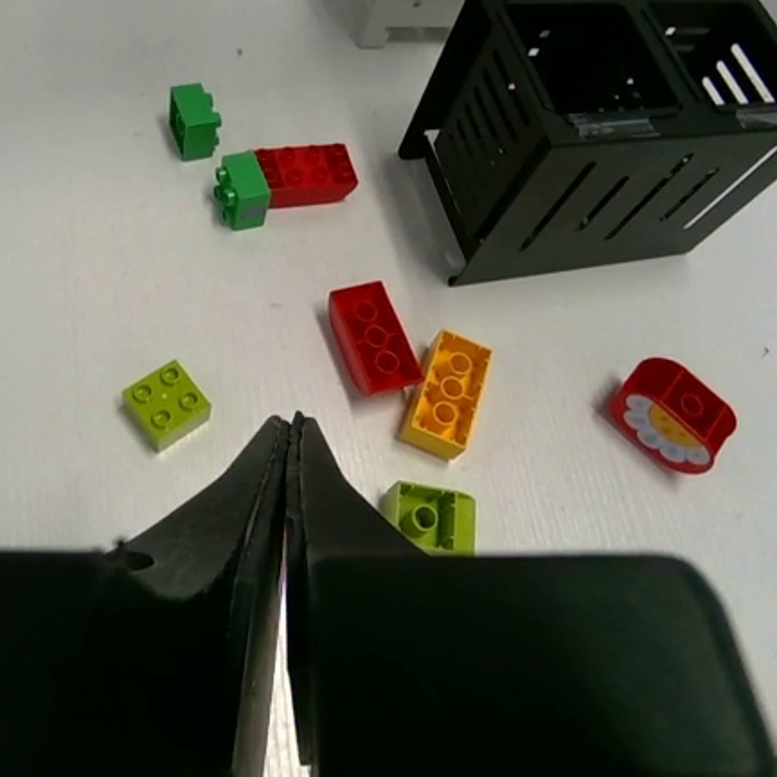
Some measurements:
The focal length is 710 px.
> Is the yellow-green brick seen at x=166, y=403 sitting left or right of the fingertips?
Left
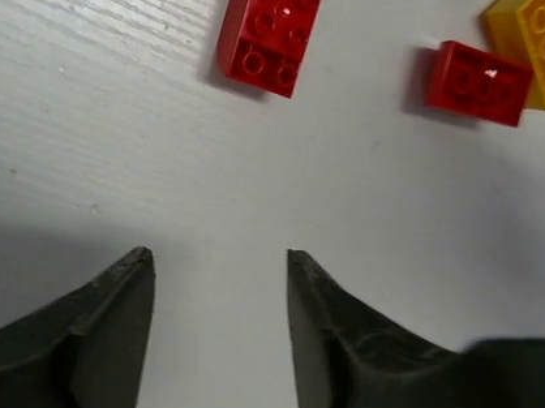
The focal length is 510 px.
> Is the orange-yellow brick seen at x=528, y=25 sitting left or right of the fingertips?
Right
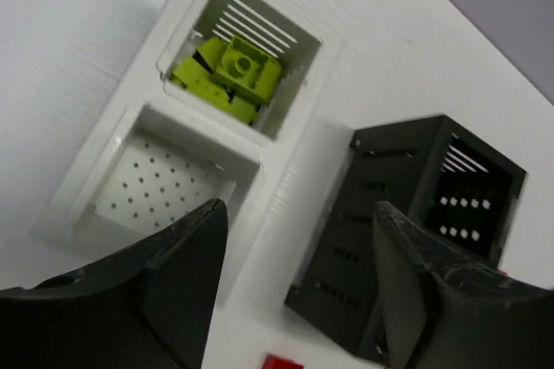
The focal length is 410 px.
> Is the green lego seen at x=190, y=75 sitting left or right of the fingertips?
Left
